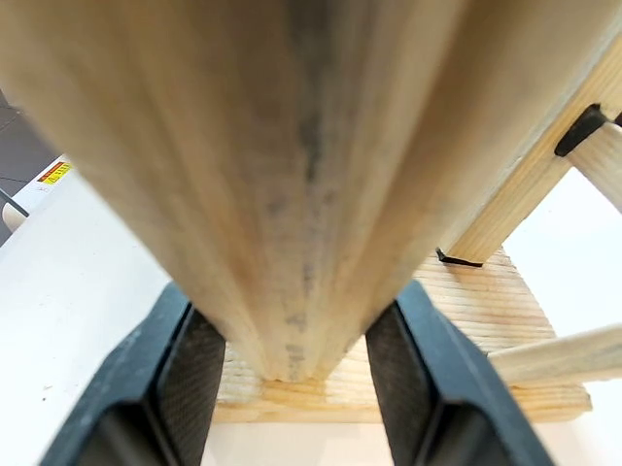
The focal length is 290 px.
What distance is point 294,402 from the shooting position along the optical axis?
0.409ft

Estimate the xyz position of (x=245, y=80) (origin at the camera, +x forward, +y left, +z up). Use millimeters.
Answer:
(31, 6, 18)

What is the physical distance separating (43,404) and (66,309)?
0.053 m

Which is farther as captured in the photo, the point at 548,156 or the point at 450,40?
the point at 548,156

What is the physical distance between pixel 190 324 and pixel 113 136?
0.137 feet

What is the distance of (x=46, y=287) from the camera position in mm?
177

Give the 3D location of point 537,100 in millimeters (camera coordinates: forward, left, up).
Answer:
(36, -28, 18)

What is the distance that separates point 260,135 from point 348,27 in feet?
0.047

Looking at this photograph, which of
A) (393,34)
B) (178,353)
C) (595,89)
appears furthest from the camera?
(595,89)

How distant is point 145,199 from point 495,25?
0.048m

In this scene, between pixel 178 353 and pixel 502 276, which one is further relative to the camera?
pixel 502 276

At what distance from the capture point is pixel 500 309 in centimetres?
18.1

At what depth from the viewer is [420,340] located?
0.199ft

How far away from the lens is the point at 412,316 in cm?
6.5

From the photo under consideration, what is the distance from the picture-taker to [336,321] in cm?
7.0

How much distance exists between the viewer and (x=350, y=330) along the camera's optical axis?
0.249 feet

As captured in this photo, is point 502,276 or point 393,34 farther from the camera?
point 502,276

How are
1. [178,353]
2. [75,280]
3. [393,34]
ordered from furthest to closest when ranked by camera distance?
[75,280] > [178,353] > [393,34]

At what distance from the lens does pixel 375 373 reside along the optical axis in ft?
0.255

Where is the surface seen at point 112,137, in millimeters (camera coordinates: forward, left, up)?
(36, 24, 14)

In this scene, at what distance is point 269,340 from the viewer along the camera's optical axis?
76 mm

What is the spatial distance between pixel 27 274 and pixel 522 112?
0.815ft

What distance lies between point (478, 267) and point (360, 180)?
0.194 m
